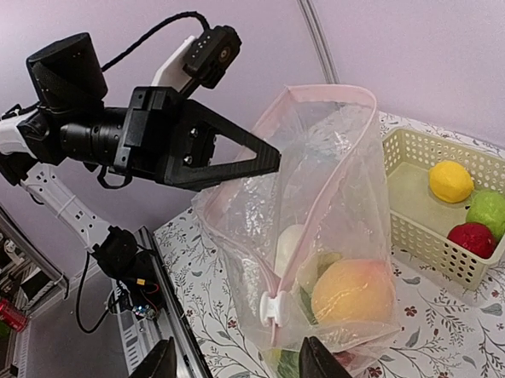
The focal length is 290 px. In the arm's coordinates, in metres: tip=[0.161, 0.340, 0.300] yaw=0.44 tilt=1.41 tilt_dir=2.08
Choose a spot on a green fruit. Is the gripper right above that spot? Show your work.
Green fruit: pixel (486, 210)
Where the gripper would land: below the picture
Offset right in the picture ≈ 0.284 m
Offset up in the picture ≈ 0.188 m
Picture right, in the arm's axes = (cos(yaw), sin(yaw)) = (cos(0.44), sin(0.44)) = (0.905, 0.426)
Picture up, in the arm's axes = (-sin(yaw), cos(yaw)) = (-0.426, 0.905)
Move = offset right · picture right + offset up · picture up = 0.284 · (0.905, 0.426) + 0.188 · (-0.426, 0.905) = (0.177, 0.291) m
Target = tip + move = (0.161, 0.340) + (0.177, 0.291) = (0.338, 0.631) m
Distance to move = √(0.177² + 0.291²) = 0.341 m
Lined up (within 0.02 m)? 0.341 ≥ 0.02, so no
